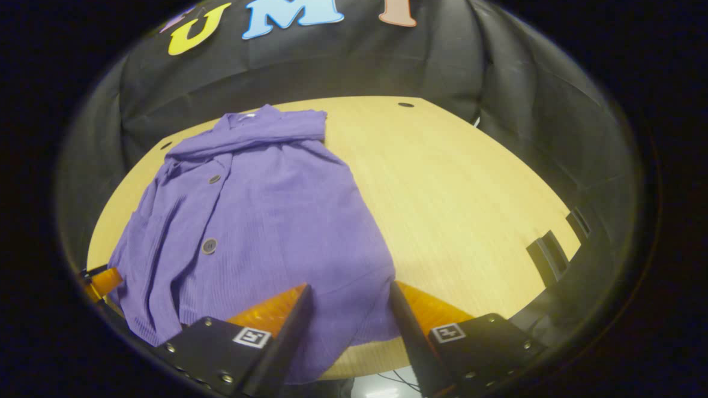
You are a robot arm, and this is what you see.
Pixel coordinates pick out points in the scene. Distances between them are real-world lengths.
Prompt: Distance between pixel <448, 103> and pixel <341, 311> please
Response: The distance is about 0.856 m.

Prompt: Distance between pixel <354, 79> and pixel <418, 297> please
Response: The distance is about 0.738 m.

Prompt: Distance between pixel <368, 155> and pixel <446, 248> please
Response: The distance is about 0.200 m.

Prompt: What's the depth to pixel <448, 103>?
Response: 0.637 m.

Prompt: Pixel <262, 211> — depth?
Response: It's about 0.201 m away.

